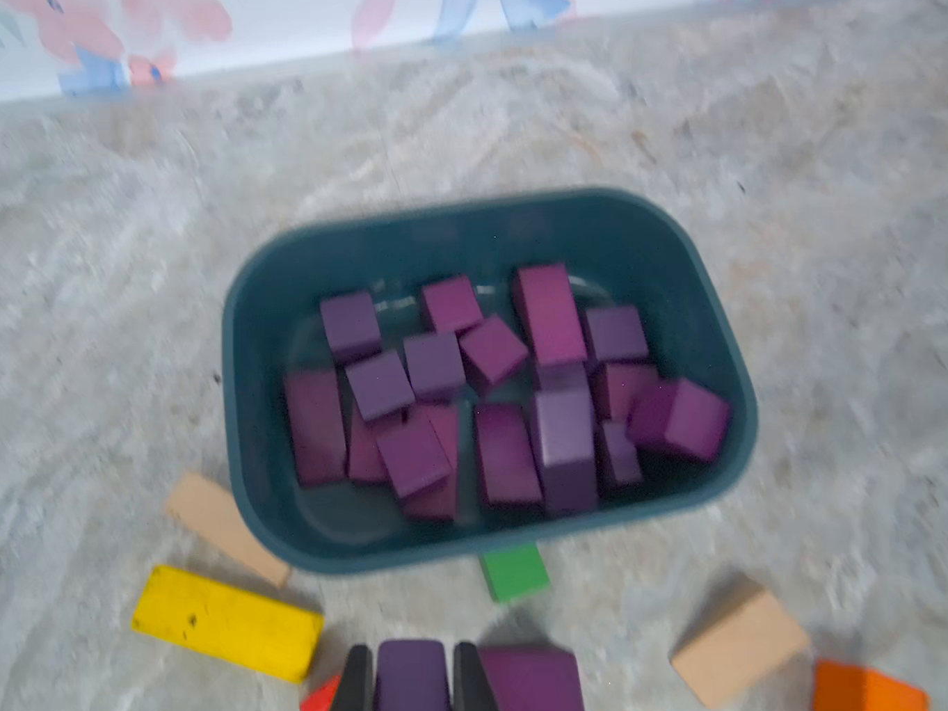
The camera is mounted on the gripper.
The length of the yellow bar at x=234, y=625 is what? 89 mm
